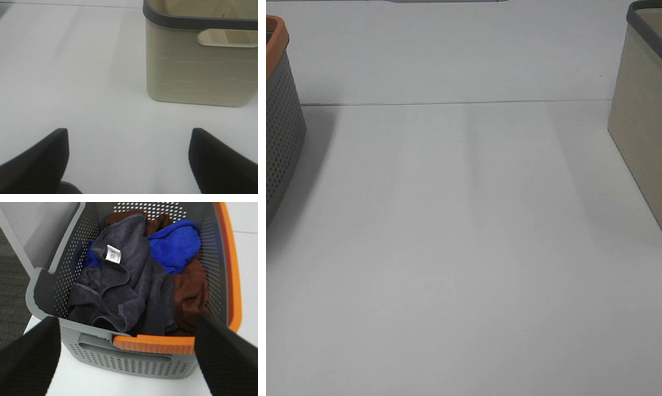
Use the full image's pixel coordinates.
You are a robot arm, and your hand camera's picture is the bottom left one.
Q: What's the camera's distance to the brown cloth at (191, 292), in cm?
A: 41.0 cm
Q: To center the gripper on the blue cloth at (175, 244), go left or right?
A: right
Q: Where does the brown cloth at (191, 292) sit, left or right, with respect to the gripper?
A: right
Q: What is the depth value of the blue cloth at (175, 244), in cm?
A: 49.4 cm
